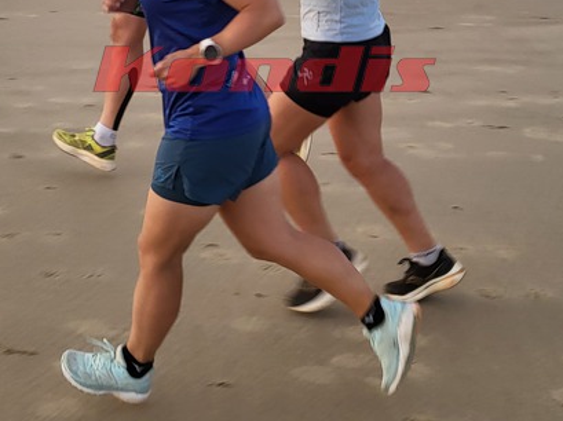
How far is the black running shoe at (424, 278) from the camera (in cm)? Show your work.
Edges: (384, 293), (460, 261)
Real span parallel to the image plane ≈ 25.3 cm
Span in pixels = √((460 - 384)² + (293 - 261)²) = 82 px
Focal length ≈ 1060 px
Distance = focal length × real span / span in pixels = 1060 × 25.3 / 82 = 327.0 cm
